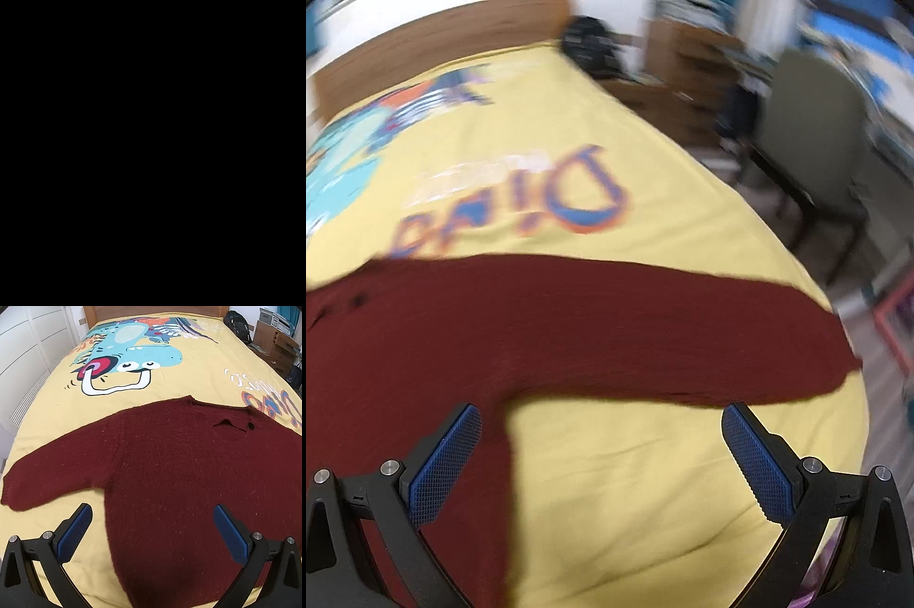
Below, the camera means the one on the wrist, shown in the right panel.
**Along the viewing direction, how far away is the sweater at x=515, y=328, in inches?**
It's roughly 10.2 in from the lens.

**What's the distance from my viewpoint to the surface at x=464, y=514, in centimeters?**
Around 16.0 cm.

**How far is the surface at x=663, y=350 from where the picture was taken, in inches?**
Depth: 10.3 in.

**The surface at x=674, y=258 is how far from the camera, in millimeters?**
That's 337 mm.

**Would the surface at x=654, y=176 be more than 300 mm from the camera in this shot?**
Yes.

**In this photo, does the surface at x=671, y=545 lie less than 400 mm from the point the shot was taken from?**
Yes.

